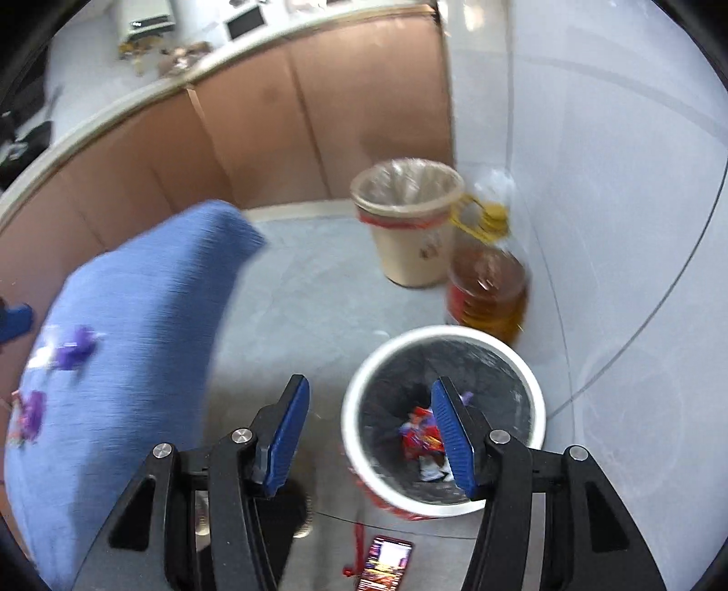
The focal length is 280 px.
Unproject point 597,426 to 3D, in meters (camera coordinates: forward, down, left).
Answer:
(0.179, 0.109, -0.211)

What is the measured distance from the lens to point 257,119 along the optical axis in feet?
2.506

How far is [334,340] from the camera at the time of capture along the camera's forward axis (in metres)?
0.730

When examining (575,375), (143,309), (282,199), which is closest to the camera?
(143,309)

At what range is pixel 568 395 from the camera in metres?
0.257

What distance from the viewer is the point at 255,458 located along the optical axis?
6.7cm

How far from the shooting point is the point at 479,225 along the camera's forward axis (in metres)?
0.417

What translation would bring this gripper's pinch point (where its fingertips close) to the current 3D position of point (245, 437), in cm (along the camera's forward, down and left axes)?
(-5.9, 0.1, 3.7)

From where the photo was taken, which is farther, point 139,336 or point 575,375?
point 575,375

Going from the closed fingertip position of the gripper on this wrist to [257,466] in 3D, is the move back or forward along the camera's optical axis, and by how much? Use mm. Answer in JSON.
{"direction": "back", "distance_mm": 65}

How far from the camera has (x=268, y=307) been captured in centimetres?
84.6

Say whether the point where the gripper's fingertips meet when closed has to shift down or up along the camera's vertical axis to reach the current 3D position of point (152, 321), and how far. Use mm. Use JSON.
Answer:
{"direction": "up", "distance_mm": 26}

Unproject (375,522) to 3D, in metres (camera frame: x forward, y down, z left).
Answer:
(0.438, 0.423, -0.011)

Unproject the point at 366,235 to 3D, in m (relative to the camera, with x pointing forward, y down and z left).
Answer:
(0.980, -0.262, 0.014)

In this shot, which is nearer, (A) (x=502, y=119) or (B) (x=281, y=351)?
(A) (x=502, y=119)

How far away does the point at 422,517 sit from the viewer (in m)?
0.252

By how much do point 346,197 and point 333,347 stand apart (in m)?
0.587

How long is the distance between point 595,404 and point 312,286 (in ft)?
2.614

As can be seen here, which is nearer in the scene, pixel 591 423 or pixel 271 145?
pixel 591 423

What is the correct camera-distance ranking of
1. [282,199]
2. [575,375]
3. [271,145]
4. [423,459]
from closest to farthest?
[575,375]
[423,459]
[271,145]
[282,199]

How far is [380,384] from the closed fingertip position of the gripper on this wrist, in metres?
0.260

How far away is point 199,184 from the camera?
0.857 metres

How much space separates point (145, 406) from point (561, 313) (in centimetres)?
46.4

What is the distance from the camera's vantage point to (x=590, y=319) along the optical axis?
22.6cm

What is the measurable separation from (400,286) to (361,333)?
186mm

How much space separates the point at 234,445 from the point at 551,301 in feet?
1.370

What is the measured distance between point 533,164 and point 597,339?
350 millimetres
